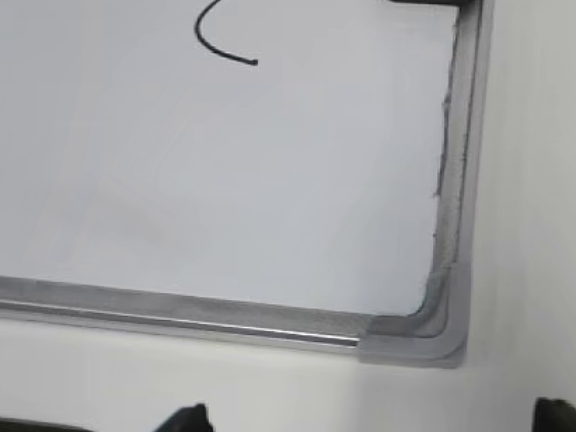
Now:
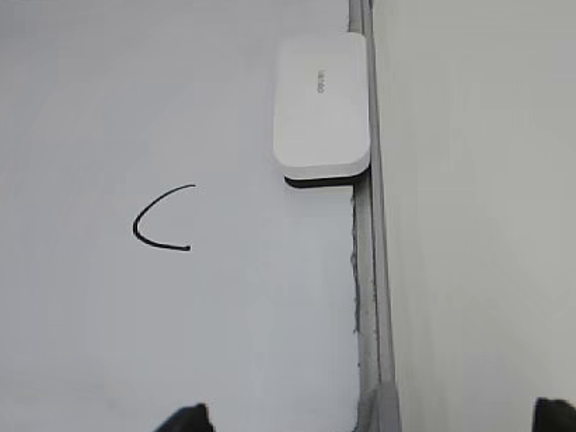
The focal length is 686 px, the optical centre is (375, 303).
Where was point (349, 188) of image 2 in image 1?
[454, 10]
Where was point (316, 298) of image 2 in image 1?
[395, 146]
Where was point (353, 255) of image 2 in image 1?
[446, 100]
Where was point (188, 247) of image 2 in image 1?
[255, 61]
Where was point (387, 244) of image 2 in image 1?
[487, 90]
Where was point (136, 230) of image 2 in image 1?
[198, 32]
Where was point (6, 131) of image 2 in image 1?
out of view
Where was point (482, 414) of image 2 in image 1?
[565, 312]
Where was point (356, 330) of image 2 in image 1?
[437, 193]
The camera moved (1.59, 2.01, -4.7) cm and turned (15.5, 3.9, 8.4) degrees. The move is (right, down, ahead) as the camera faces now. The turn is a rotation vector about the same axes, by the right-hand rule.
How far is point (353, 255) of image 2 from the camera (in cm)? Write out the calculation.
Same point in image 1: (446, 100)
Lens distortion: small
Corrected for the turn = (446, 100) rotated by (-15.5, -3.9, -8.4) degrees = (381, 287)
Shift in y = 287 - 255 = 32 px
Pixels from centre = 287 - 303 = -16 px
Depth = (focal length * move down - pixels from centre * move ahead) / shift = (686 * 2.01 - (-16) * (-4.7)) / 32 = (1378.86 - 75.2) / 32 = 1303.66 / 32 = 40.7 cm
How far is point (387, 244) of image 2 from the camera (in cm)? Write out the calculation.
Same point in image 1: (487, 90)
Lens distortion: small
Corrected for the turn = (487, 90) rotated by (-15.5, -3.9, -8.4) degrees = (418, 273)
Shift in x = 418 - 387 = 31 px
Pixels from centre = 418 - 375 = 43 px
Depth = (focal length * move right - pixels from centre * move ahead) / shift = (686 * 1.59 - 43 * (-4.7)) / 31 = (1090.74 - (-202.1)) / 31 = 1292.84 / 31 = 41.7 cm
